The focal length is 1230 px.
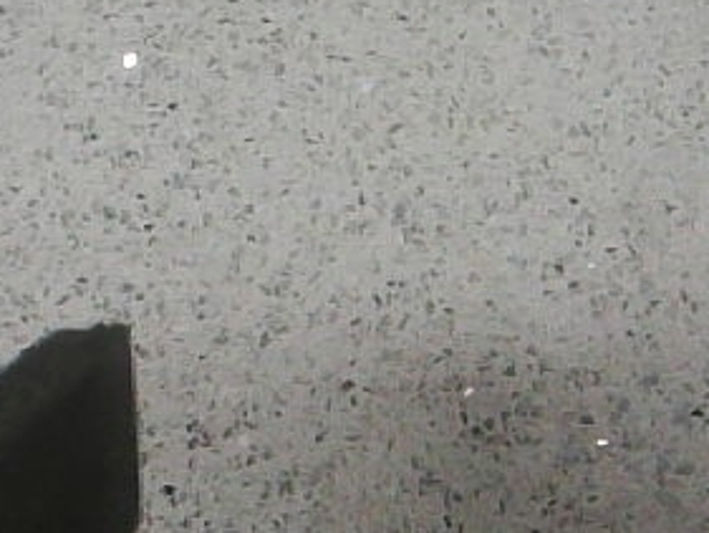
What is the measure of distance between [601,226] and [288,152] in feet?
0.247

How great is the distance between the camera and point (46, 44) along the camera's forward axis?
30.9 centimetres

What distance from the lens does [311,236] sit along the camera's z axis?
287 mm

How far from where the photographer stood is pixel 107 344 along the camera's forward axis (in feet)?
0.369

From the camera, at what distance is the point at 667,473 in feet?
0.860

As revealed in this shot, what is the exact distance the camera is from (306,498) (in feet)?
0.888

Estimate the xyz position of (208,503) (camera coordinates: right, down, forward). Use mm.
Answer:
(-30, 49, 273)

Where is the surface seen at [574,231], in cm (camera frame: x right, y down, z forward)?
(5.0, -0.8, 27.9)

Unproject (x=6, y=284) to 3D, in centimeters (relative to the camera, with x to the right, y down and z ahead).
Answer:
(-7.8, 0.3, 29.3)

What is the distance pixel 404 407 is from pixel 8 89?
124mm

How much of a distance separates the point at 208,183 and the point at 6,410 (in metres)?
0.198

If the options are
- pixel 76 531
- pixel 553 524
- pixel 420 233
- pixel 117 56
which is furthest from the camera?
pixel 117 56

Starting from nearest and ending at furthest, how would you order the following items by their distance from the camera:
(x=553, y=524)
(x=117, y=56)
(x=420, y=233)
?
(x=553, y=524), (x=420, y=233), (x=117, y=56)

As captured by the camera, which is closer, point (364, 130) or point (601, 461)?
point (601, 461)

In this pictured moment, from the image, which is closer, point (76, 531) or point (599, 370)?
point (76, 531)

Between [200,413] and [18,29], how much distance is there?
0.108 m

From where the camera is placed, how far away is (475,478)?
10.52 inches

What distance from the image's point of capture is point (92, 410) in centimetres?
10.7

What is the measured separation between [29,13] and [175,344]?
94 mm

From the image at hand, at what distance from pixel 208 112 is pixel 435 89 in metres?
0.055

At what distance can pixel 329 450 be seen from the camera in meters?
0.273

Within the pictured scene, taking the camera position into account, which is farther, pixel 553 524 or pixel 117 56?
pixel 117 56

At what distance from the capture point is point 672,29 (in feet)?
0.948
